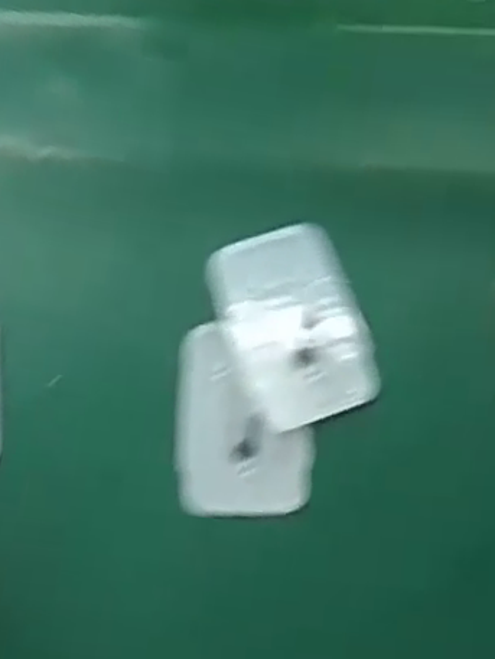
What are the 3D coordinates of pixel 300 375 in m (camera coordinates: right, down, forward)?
(0.019, 0.017, 0.328)

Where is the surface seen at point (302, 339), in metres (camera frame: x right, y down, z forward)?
(0.020, 0.004, 0.330)

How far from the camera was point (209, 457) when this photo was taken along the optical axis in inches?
13.03

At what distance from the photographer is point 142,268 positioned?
40.1 centimetres

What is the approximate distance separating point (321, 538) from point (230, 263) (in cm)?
17.2

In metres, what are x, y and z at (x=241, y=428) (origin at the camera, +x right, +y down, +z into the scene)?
(-0.002, 0.037, 0.332)

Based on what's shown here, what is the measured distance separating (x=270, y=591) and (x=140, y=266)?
0.565 ft

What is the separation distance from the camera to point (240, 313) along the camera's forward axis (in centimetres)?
32.9

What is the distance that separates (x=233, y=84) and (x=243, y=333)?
0.443 feet

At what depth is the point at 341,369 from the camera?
1.078 feet

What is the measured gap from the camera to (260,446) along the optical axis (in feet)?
1.088

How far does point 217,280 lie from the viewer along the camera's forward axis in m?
0.330

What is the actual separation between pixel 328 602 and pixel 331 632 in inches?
0.58

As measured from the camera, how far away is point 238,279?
33.0 cm

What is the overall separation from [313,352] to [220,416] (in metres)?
0.042

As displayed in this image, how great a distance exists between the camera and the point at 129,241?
1.271 ft

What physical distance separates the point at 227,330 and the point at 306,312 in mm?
30

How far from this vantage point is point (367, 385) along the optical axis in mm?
330
